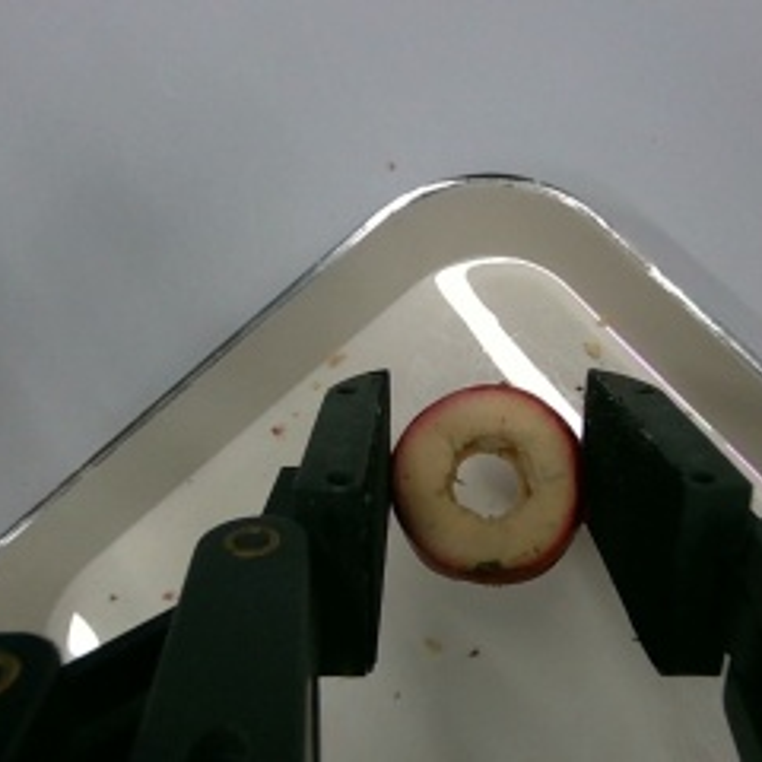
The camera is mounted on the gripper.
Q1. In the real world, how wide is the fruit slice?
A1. 0.02 meters

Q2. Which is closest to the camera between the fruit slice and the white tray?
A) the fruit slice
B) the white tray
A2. A)

